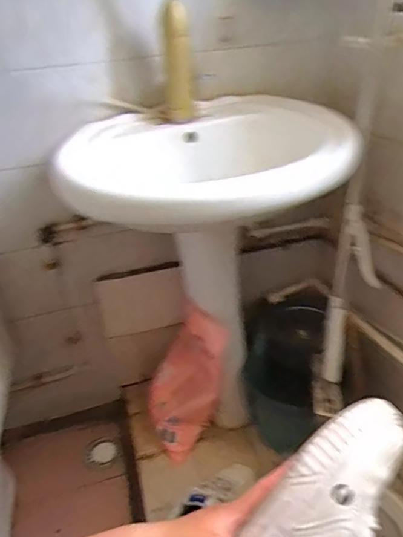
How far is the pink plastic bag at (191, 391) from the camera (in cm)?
111.9
